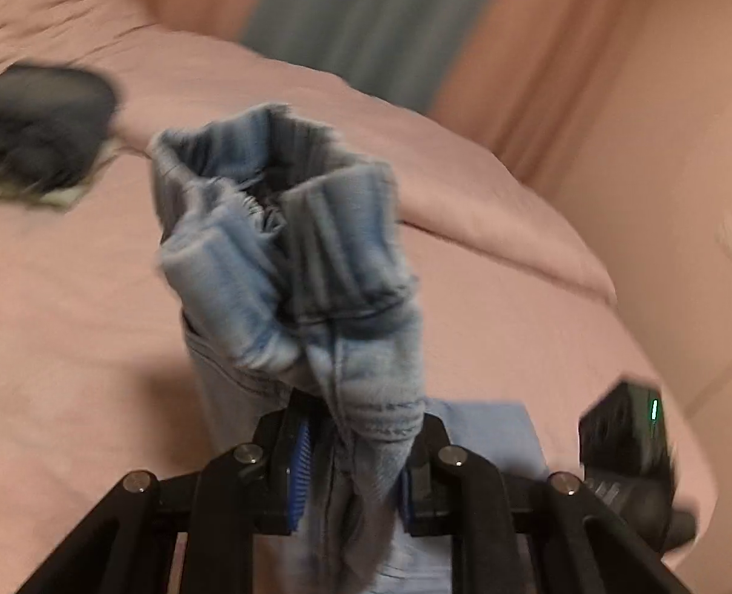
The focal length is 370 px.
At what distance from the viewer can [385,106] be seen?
1.095 metres

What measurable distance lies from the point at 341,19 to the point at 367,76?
24.1 cm

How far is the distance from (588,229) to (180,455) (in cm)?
162.5

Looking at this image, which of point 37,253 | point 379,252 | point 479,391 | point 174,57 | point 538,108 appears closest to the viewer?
point 379,252

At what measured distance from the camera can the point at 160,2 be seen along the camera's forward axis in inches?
32.09

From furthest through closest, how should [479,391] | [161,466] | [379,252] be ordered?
[479,391] → [161,466] → [379,252]

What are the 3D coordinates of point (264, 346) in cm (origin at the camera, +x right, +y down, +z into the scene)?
(-2.5, 1.2, 9.0)

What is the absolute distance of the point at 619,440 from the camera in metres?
0.169

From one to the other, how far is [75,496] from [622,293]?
1.559 m

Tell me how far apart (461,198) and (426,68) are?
2.690 feet

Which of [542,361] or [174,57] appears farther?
[174,57]

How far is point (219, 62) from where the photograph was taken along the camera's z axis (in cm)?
80.6

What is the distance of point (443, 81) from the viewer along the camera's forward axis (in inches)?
49.00

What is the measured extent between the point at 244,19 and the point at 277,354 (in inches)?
53.07

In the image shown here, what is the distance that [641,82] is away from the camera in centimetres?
106.8

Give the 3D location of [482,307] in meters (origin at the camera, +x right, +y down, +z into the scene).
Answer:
(0.179, 0.017, 0.558)

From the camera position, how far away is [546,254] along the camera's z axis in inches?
31.01

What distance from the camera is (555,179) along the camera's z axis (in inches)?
61.37

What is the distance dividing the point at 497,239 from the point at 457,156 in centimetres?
42.8

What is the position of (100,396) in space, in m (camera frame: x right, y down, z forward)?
(-0.186, 0.071, 0.208)

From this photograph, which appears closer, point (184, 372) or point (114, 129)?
point (184, 372)

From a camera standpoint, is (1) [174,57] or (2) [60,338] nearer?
(2) [60,338]

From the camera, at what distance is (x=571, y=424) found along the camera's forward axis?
1.381 feet
